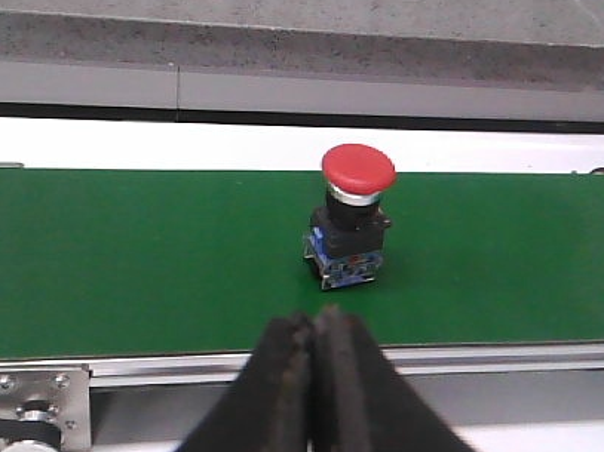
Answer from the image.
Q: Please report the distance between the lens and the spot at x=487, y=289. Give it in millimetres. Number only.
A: 411
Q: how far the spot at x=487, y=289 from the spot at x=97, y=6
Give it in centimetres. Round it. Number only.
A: 37
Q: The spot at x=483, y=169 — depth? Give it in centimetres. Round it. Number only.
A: 62
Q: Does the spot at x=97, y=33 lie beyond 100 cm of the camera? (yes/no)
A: No.
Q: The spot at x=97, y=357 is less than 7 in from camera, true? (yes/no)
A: No.
